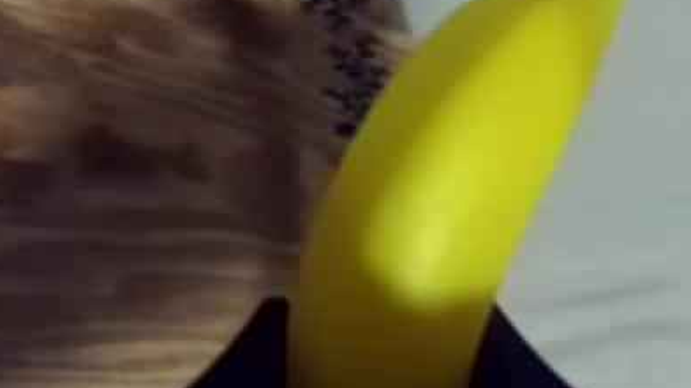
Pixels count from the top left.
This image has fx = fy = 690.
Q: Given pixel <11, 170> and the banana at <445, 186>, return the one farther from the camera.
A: pixel <11, 170>
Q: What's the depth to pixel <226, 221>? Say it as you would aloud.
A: twenty-three centimetres
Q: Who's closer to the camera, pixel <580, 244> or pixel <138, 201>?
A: pixel <138, 201>
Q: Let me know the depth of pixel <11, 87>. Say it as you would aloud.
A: nineteen centimetres
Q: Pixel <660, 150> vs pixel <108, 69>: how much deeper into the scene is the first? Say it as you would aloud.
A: eight centimetres
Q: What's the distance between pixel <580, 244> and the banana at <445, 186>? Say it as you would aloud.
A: twenty centimetres
